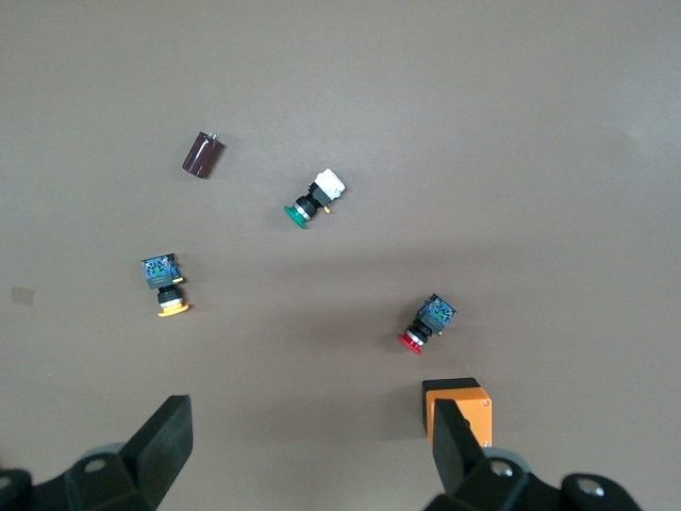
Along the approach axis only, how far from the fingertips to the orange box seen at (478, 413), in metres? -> 0.341 m
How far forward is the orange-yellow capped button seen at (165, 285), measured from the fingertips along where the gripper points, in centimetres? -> 36.7 cm
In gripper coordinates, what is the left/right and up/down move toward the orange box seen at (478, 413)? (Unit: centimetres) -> right by 18.7 cm, down by 18.1 cm
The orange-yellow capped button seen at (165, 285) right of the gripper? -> no
